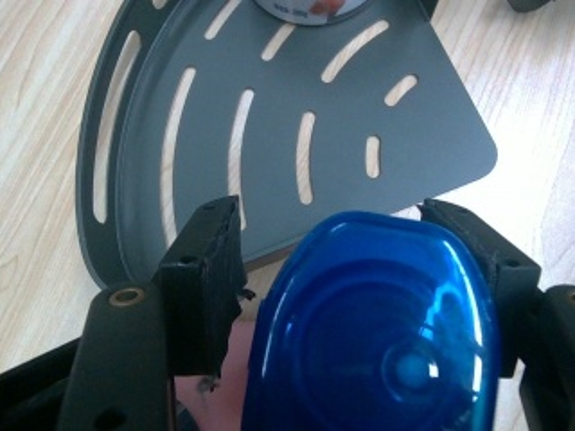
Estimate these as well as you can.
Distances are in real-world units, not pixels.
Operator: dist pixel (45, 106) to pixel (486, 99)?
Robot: about 271 millimeters
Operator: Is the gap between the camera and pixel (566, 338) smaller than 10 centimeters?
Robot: yes
